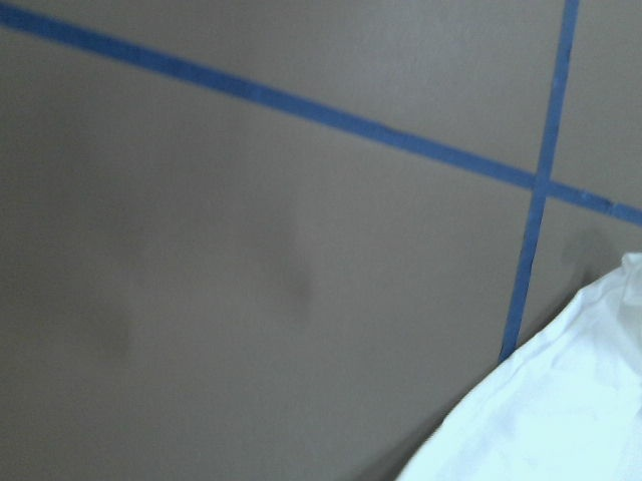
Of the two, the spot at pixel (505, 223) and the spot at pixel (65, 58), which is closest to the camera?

It's the spot at pixel (65, 58).

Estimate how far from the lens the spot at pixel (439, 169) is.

It's about 9.4 inches away.

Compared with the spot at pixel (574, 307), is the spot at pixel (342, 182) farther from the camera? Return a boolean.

false

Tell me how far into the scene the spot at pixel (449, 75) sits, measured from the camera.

9.5 inches.

